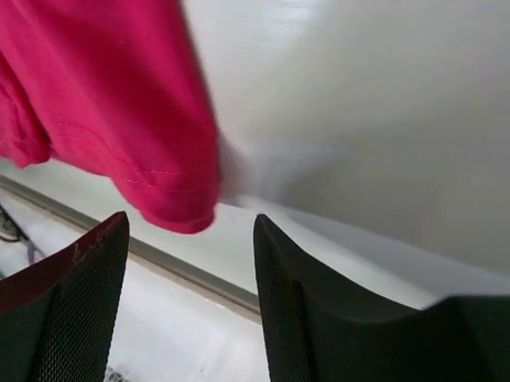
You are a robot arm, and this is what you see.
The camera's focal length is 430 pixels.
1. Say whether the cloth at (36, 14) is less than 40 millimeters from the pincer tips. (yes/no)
no
